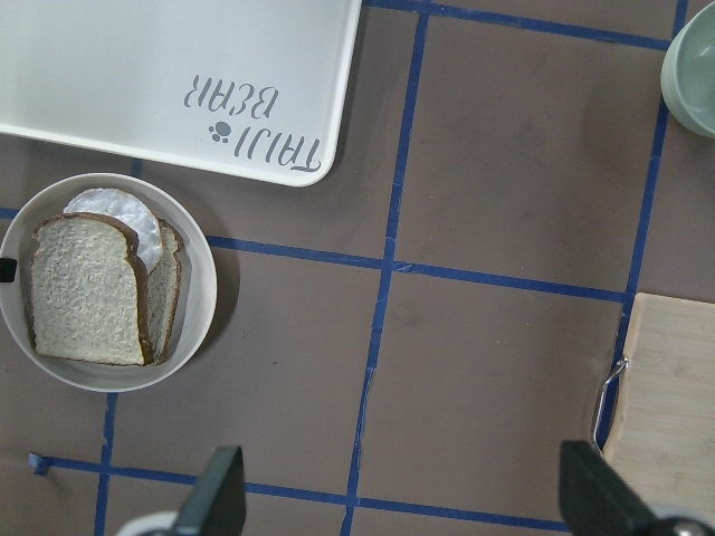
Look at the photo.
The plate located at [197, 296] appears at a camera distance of 49.1cm.
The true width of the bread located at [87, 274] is 10.5cm.
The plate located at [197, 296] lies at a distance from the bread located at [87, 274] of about 9.4cm.
